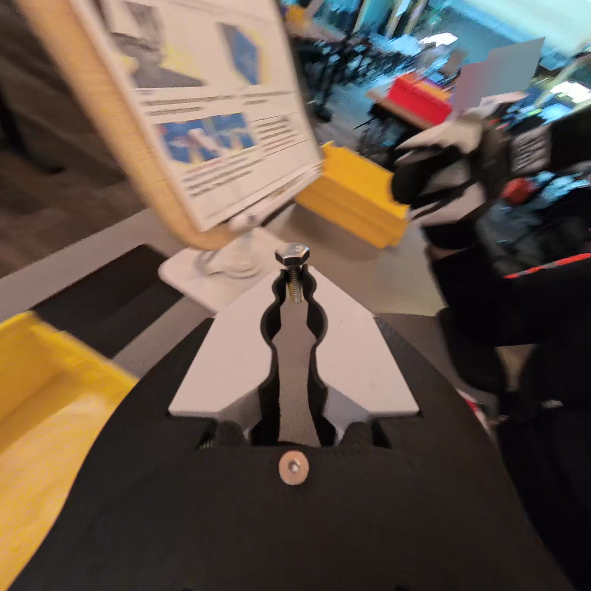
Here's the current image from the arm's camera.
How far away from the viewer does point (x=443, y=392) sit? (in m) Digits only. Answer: 0.068
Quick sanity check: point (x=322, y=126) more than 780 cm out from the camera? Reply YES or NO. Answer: NO
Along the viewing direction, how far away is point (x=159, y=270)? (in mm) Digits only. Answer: 402
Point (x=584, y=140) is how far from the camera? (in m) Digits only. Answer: 0.220
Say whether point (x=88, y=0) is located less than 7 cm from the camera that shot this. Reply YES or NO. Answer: NO
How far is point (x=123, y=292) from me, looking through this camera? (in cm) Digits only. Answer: 36.2
